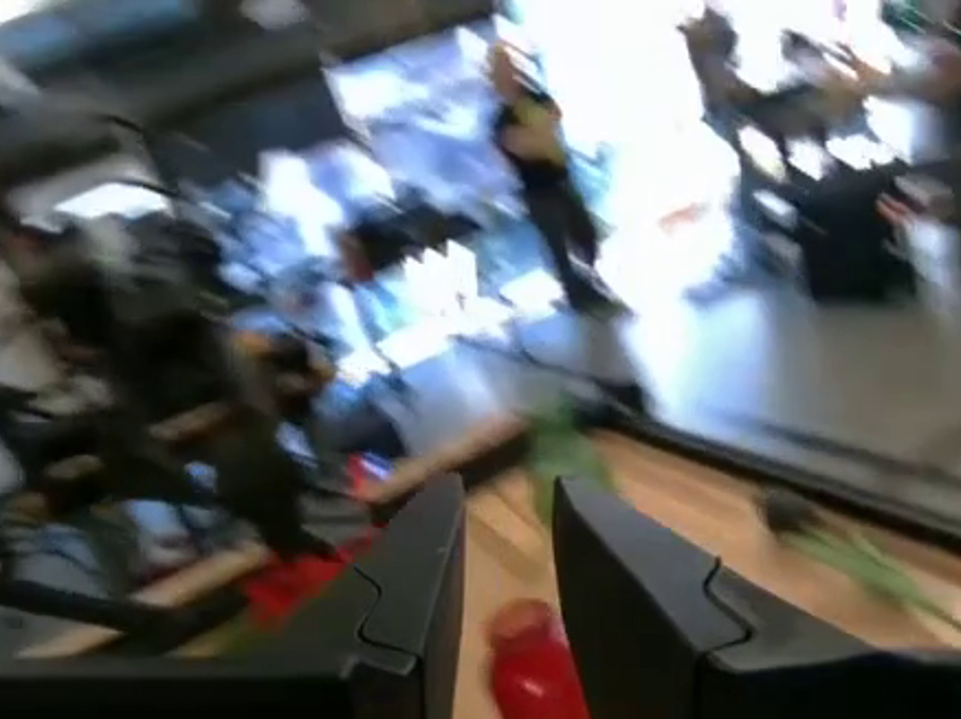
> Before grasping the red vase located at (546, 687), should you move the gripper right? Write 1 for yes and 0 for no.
1
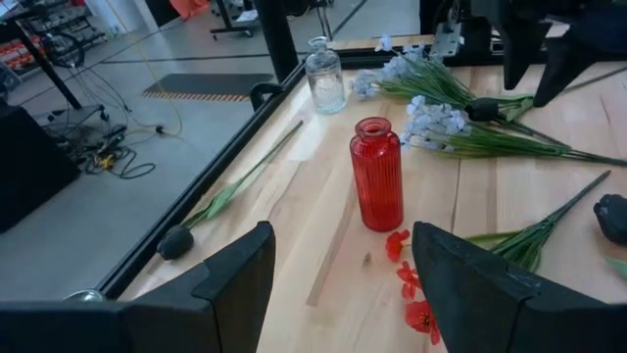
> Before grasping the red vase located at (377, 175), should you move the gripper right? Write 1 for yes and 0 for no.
1
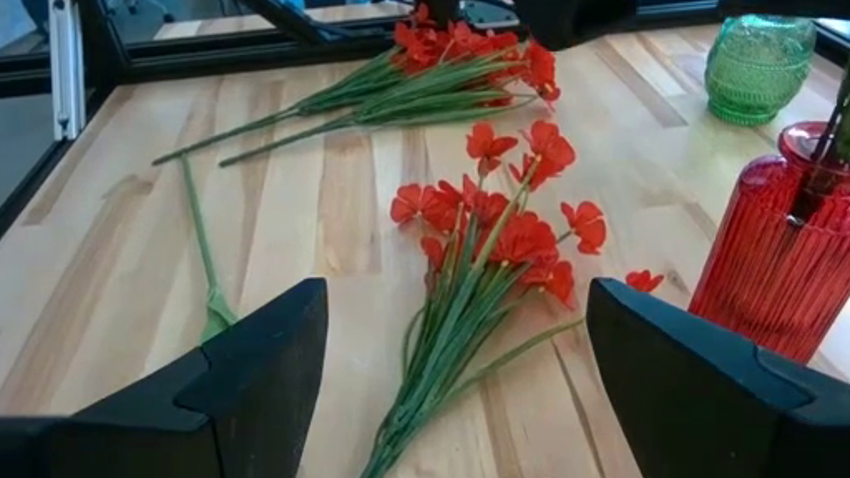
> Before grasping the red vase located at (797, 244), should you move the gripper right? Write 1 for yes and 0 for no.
1
